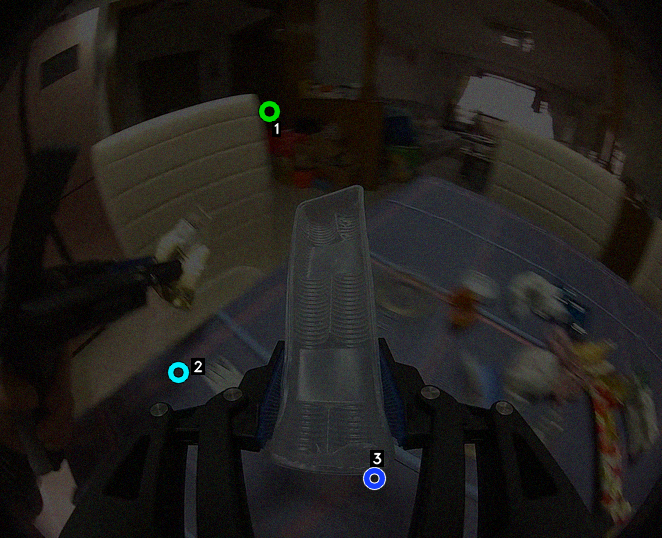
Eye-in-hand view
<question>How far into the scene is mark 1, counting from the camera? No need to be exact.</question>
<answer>roughly 8 ft</answer>
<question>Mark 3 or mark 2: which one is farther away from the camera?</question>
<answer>mark 2</answer>
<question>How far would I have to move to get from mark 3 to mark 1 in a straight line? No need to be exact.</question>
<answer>roughly 10 ft</answer>
